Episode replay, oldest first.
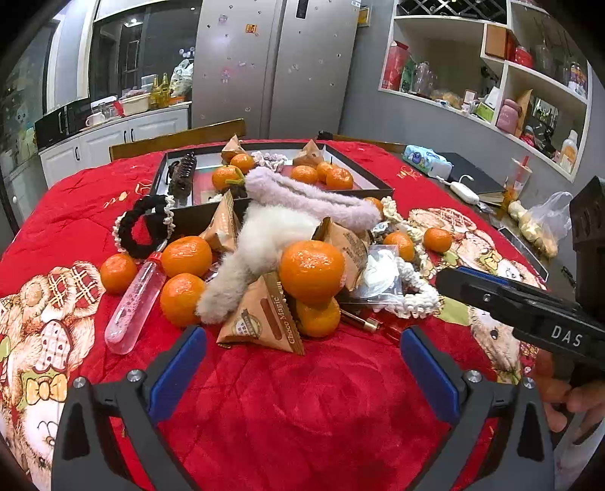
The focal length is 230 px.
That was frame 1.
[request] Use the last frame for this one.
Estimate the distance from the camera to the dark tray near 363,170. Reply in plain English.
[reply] The dark tray near 363,170 sits 35.3 cm from the camera.
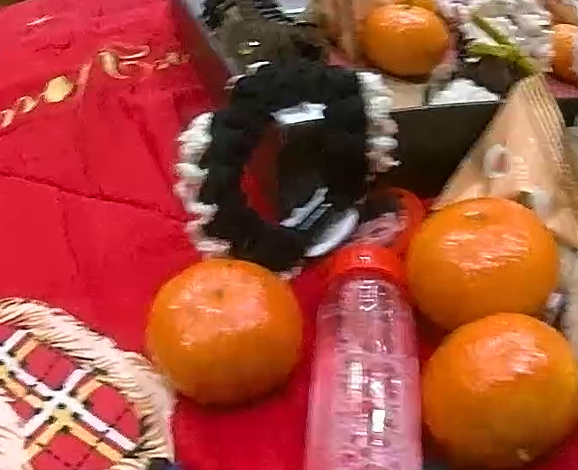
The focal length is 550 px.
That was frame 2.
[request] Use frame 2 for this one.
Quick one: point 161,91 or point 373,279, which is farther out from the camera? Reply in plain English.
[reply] Seen from the camera, of point 373,279 and point 161,91 the further one is point 161,91.
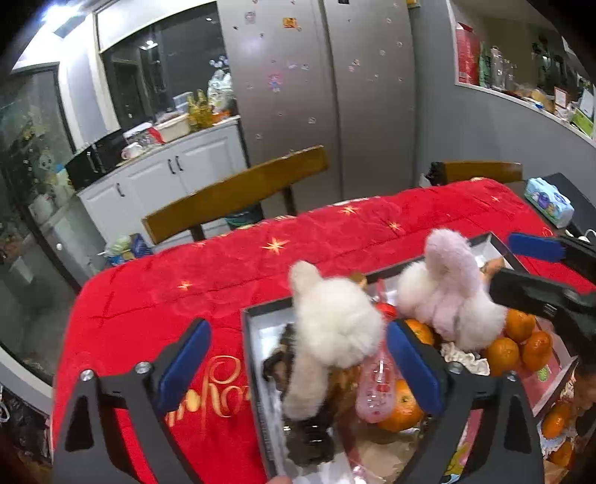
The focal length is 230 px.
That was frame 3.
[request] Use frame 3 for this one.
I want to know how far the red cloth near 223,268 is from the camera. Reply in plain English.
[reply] The camera is separated from the red cloth near 223,268 by 29.0 cm.
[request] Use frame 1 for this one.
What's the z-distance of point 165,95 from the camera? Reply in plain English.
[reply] As far as I can tell, point 165,95 is 110.1 cm from the camera.
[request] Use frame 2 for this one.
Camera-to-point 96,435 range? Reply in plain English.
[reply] The camera is separated from point 96,435 by 12.3 cm.
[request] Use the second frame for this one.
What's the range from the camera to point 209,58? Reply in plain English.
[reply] Along the camera's viewing axis, point 209,58 is 21.9 cm out.
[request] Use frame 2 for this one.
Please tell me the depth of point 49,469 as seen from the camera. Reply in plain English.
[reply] The estimated depth of point 49,469 from the camera is 11.5 cm.
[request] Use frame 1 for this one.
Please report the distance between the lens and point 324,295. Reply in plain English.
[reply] Point 324,295 appears at a camera distance of 13.9 cm.
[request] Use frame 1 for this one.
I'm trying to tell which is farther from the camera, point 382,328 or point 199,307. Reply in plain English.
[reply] Comparing how far point 382,328 and point 199,307 are from the camera, the farther is point 382,328.
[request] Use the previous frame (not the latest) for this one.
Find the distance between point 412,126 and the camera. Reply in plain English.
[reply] Measured from the camera, point 412,126 is 17.0 cm away.
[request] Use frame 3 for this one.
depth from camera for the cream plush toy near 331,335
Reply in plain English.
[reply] The estimated depth of the cream plush toy near 331,335 from the camera is 11.8 cm.
